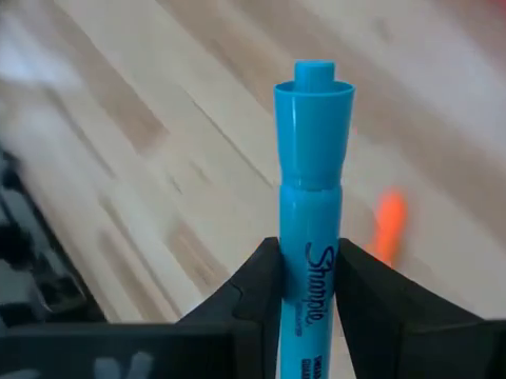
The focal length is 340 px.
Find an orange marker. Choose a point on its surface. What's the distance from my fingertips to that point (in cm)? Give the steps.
Where the fingertips would meet: pixel (307, 249), depth ≈ 10.9 cm
Orange marker: pixel (391, 214), depth ≈ 24.4 cm
Ahead = object depth − fingertip depth = 24.4 − 10.9 = 13.5 cm
Right of the fingertips ≈ 7.3 cm
Down from the fingertips ≈ -0.2 cm
Distance = √(ahead² + right² + down²) = √(13.5² + 7.3² + (-0.2)²) = 15.3 cm
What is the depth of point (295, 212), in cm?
8.4
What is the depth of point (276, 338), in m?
0.083
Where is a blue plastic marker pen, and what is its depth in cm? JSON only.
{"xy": [313, 99], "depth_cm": 7.1}
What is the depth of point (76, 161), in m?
0.424
